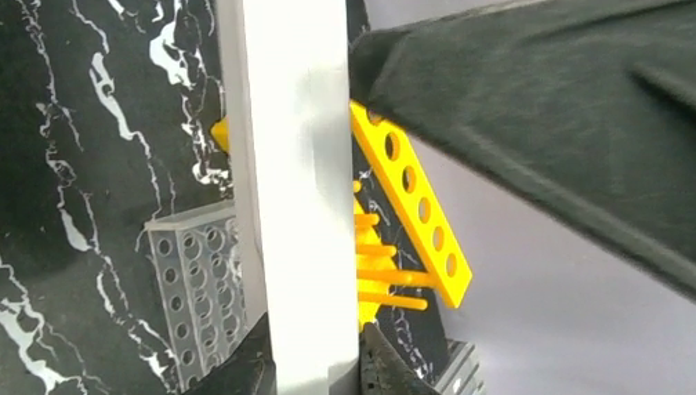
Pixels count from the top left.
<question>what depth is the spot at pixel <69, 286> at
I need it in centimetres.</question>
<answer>Approx. 33.1 centimetres.</answer>
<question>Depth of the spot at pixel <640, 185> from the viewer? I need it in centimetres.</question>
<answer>Approx. 9.5 centimetres.</answer>
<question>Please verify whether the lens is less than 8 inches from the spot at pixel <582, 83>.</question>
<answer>Yes.</answer>
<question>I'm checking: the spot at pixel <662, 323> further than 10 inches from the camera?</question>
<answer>Yes.</answer>
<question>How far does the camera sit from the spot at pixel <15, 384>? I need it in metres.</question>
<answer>Approx. 0.304 metres.</answer>
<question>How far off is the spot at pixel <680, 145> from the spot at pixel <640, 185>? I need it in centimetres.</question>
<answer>Approx. 0.8 centimetres.</answer>
